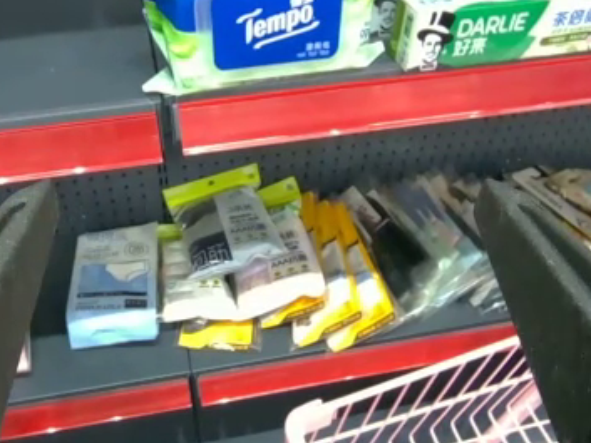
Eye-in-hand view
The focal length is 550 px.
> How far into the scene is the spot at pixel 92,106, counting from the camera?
~397 mm
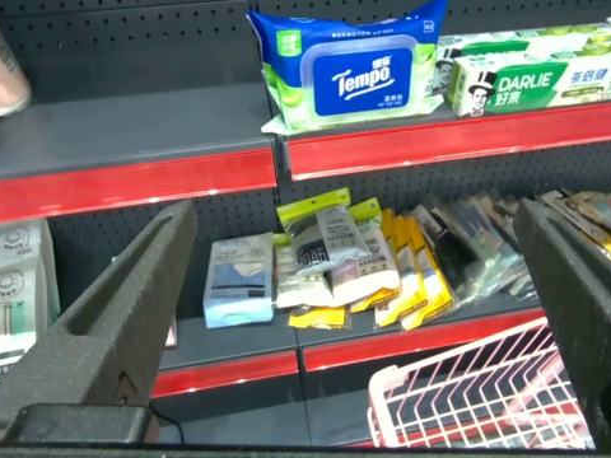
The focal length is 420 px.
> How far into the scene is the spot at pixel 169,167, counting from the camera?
~412 mm
